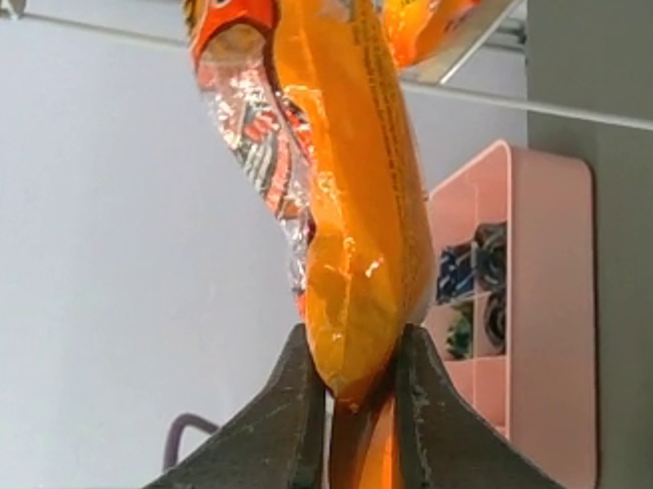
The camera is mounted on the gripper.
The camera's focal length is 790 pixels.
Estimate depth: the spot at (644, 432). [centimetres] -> approx. 55.6 centimetres
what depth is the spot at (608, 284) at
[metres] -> approx. 0.623 metres
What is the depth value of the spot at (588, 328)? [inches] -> approx. 24.8 inches
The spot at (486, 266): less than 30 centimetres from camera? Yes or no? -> no
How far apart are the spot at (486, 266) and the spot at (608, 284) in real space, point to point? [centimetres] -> approx. 11.8 centimetres
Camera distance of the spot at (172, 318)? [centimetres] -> approx. 79.3 centimetres
